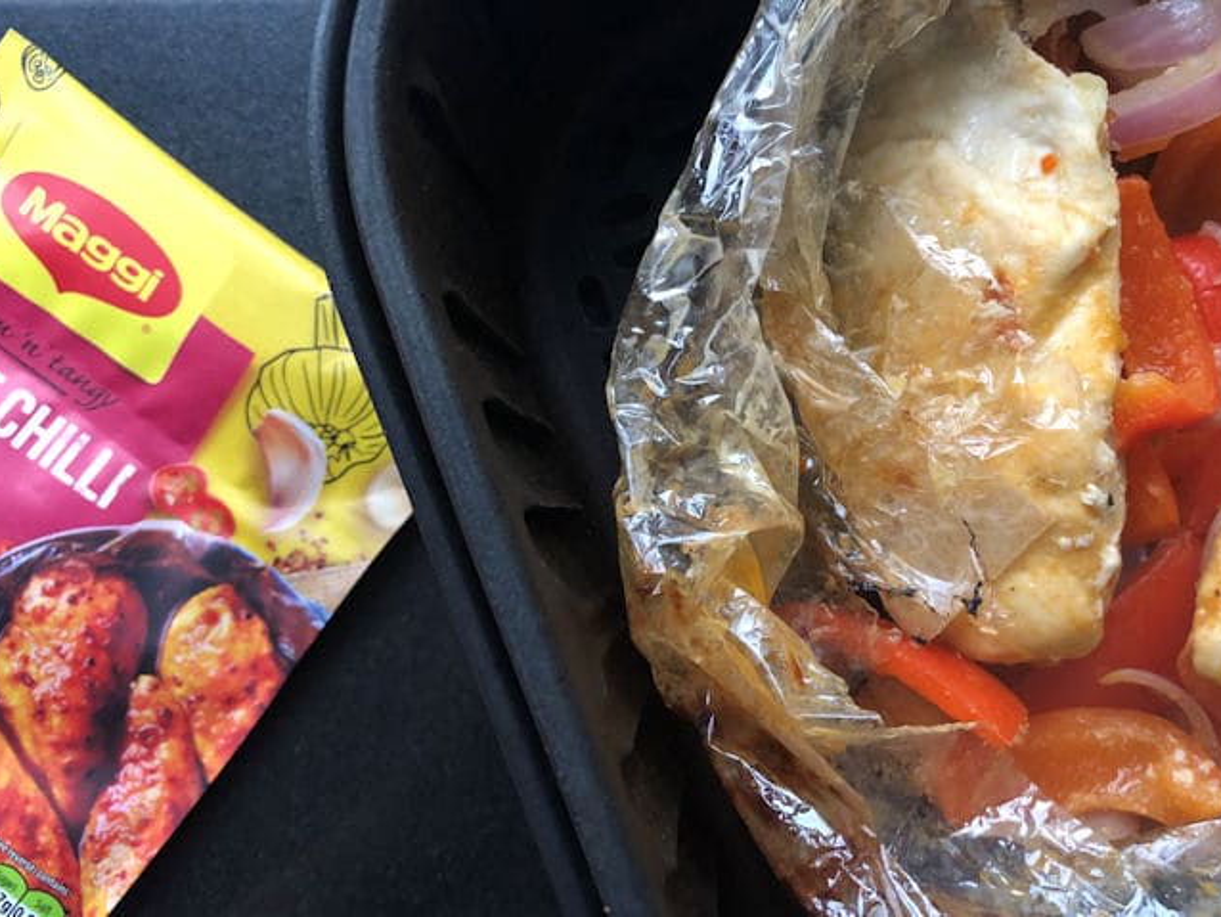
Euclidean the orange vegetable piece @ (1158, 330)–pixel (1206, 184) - 0.043 meters
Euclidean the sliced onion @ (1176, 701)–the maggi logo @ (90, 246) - 0.294 meters
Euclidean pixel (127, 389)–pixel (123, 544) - 0.040 meters
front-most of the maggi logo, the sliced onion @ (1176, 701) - The sliced onion
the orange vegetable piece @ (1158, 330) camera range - 0.391 meters
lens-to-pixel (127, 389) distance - 0.491 meters
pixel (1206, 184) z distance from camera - 0.414 meters
